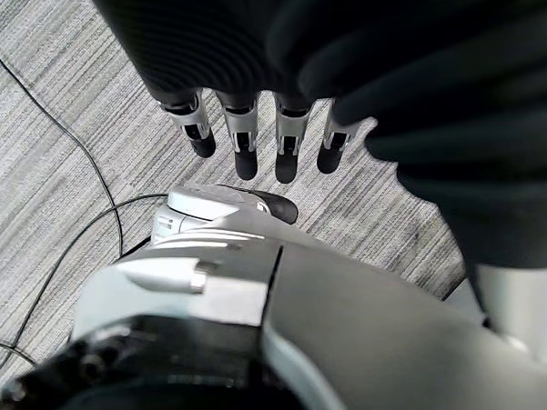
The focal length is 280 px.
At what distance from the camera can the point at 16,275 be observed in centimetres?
51.1

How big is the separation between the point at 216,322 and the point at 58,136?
1.963 ft

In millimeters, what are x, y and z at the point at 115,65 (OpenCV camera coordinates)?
(-286, -250, 538)

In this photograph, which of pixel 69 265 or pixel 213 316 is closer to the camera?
pixel 213 316

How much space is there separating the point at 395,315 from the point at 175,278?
2.93 inches

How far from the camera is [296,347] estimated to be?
2.86 inches

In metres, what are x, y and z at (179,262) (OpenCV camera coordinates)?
(-0.034, 0.021, 0.101)

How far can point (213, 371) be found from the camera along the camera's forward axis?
0.069 metres

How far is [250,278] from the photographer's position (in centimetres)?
9.7

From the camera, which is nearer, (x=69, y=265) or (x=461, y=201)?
(x=461, y=201)

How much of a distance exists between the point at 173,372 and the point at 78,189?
1.854 ft

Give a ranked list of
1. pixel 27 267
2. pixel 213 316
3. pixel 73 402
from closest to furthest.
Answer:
pixel 73 402 → pixel 213 316 → pixel 27 267

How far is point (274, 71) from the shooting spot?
0.254ft

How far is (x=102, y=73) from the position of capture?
53.6 cm

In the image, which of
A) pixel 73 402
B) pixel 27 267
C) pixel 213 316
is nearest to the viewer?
pixel 73 402

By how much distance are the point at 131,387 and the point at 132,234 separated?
513 mm

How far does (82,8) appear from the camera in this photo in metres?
0.543

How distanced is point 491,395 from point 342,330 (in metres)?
0.039

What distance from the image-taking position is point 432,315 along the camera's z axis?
0.095m

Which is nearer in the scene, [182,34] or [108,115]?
[182,34]

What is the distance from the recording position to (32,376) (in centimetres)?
6.3

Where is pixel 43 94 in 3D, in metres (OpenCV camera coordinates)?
(-0.413, -0.198, 0.529)

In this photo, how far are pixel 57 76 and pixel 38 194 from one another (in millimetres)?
214
